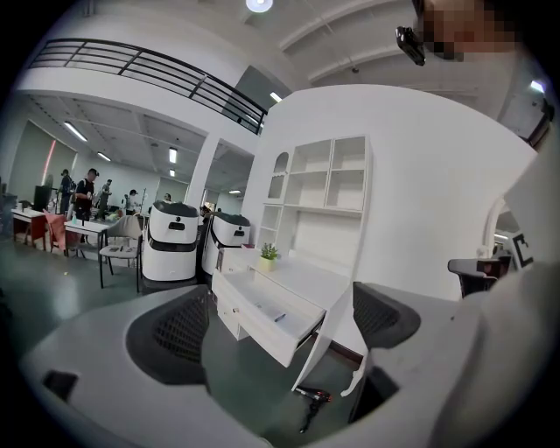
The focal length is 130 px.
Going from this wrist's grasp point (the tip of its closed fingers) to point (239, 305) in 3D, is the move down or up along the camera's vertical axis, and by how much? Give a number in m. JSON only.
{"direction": "down", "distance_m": 0.315}

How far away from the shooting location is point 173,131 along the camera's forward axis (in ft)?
6.502

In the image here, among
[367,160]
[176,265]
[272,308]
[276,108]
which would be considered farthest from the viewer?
[276,108]

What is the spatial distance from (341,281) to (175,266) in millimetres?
1578

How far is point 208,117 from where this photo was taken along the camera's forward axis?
1.686m

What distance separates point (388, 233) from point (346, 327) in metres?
0.860

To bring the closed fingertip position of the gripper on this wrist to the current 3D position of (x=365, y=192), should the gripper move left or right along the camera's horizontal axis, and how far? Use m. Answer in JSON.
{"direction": "right", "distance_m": 0.554}

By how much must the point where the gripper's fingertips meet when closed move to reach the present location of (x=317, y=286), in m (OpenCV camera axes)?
(0.203, 0.332, 0.622)

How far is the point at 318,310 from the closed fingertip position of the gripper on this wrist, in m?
0.616

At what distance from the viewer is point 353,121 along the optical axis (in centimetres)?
113.5

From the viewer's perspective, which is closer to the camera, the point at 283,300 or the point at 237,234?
the point at 283,300

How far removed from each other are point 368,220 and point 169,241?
6.116 feet

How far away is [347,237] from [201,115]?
269.6 centimetres

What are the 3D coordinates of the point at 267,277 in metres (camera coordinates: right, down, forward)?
(-0.096, 0.367, 0.830)

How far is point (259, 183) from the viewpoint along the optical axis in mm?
2140

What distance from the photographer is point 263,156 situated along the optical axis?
2196 millimetres

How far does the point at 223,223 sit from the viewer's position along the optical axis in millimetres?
1592

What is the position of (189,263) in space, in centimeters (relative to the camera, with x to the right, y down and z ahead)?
(-104.4, 46.9, 127.8)

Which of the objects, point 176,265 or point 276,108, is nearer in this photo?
point 176,265

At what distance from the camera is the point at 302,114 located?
1.699 meters

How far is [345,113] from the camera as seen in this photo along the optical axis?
3.971ft

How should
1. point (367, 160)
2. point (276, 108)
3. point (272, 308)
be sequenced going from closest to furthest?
point (272, 308) → point (367, 160) → point (276, 108)

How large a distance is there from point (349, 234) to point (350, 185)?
439 mm

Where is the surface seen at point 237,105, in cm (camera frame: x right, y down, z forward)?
(-94.7, -250.2, 219.2)

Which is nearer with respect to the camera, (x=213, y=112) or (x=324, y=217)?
(x=324, y=217)

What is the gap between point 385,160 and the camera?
0.917m

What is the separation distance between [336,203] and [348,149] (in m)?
0.517
